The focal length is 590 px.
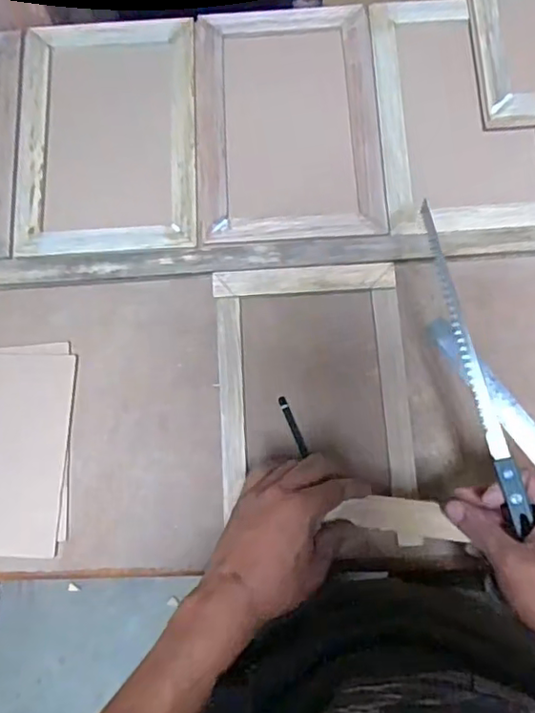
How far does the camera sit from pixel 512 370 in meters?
0.622

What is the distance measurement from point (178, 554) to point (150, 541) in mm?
33

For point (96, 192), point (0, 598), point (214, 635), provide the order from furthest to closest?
point (0, 598) > point (96, 192) > point (214, 635)

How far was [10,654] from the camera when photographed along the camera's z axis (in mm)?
1288

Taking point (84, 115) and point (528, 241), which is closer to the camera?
point (528, 241)

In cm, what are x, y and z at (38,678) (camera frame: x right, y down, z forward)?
(-50.8, 71.4, 129.9)

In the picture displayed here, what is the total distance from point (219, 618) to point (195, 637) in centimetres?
2.0

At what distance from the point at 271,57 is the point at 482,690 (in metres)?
0.675

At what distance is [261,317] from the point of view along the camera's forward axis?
637mm

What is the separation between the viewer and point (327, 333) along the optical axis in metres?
0.634

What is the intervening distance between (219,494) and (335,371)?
0.581 ft

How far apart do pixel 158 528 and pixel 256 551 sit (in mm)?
207

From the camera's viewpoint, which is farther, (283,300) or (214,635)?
(283,300)

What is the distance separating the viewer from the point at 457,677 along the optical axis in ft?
1.123

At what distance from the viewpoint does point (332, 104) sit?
2.301ft

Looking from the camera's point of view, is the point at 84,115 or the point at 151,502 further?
the point at 84,115

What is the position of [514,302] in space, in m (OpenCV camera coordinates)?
(0.272, -0.060, 0.645)

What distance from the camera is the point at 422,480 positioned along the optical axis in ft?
1.934

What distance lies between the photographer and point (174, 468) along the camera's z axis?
2.022ft

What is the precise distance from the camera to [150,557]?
600 millimetres

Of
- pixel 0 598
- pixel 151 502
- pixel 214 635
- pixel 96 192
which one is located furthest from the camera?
pixel 0 598

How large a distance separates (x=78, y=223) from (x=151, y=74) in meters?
0.207

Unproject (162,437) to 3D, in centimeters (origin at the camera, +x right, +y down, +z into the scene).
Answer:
(-11.2, 8.6, 62.3)
